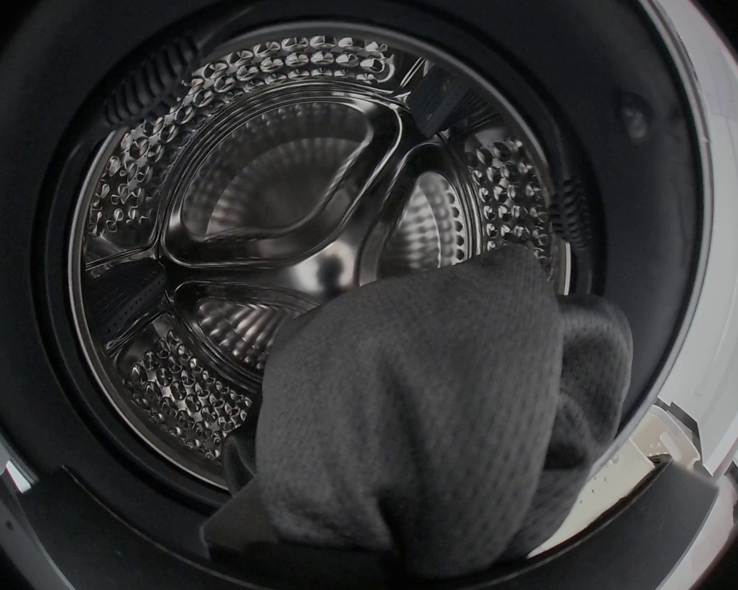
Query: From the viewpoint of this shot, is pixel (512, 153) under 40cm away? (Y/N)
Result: Y
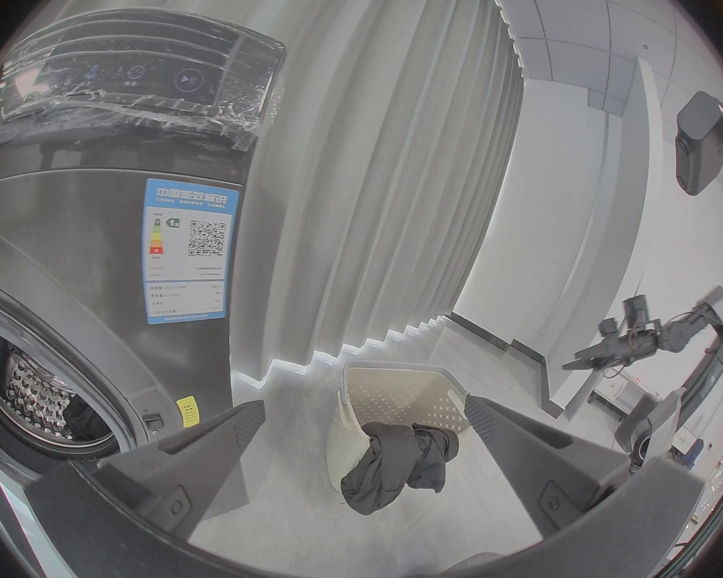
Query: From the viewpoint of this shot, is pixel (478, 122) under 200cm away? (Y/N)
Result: Y
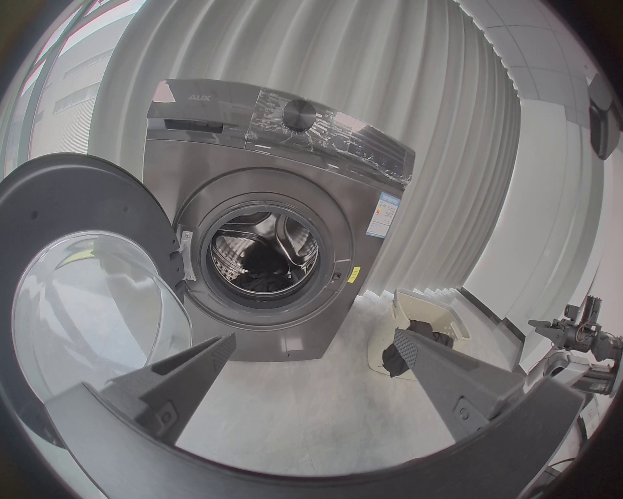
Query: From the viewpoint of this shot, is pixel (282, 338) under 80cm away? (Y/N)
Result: Y
